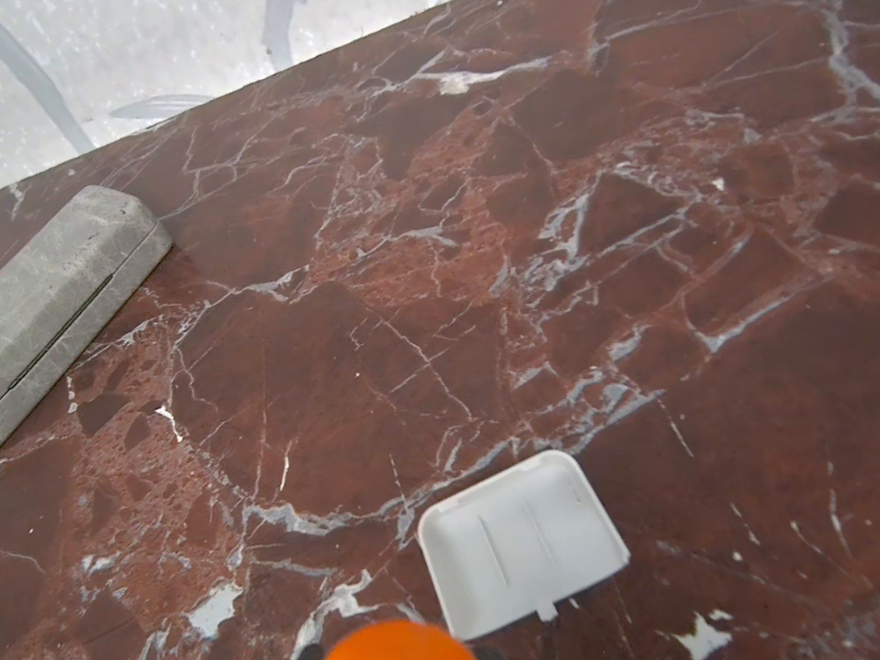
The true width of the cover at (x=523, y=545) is 55 mm.
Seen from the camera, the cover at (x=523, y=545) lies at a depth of 160 mm.
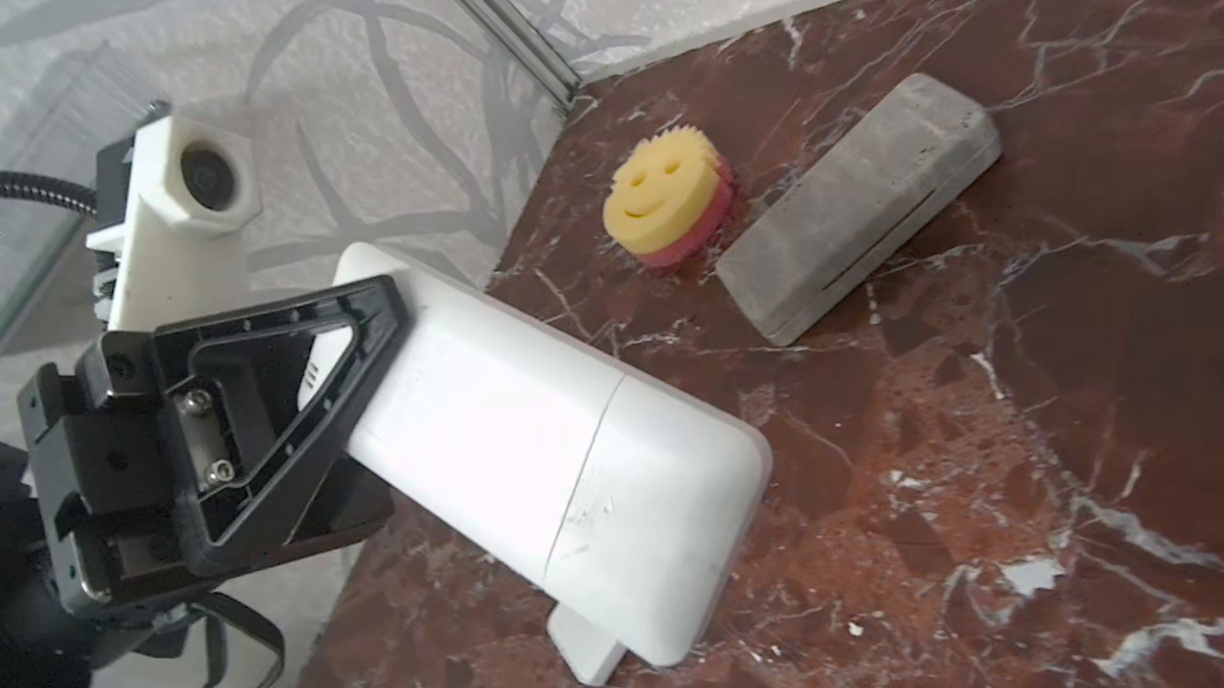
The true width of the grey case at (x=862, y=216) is 70 mm.
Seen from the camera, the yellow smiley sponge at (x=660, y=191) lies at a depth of 521 mm.
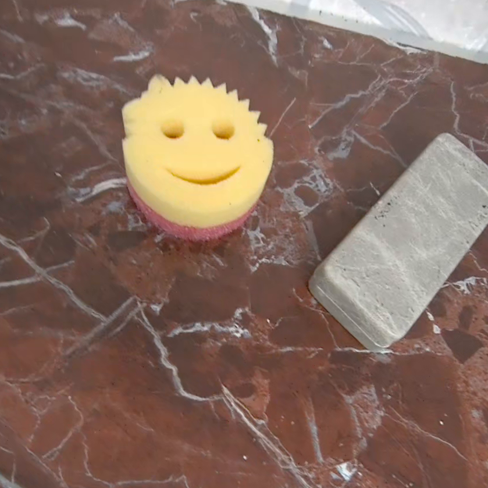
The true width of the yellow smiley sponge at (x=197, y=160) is 99 mm.
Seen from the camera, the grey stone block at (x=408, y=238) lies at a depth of 265 mm.
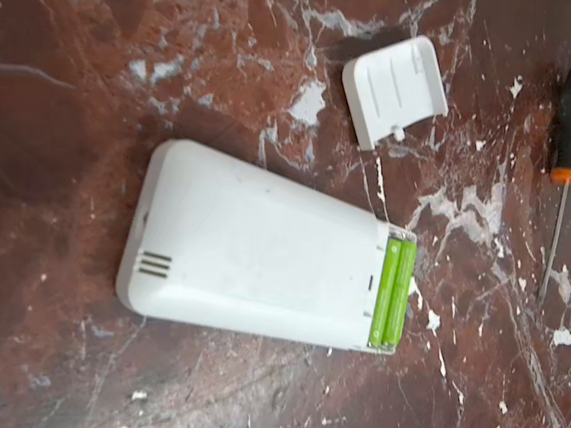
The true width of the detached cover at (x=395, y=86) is 37 mm.
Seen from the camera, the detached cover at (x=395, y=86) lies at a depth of 228 mm.
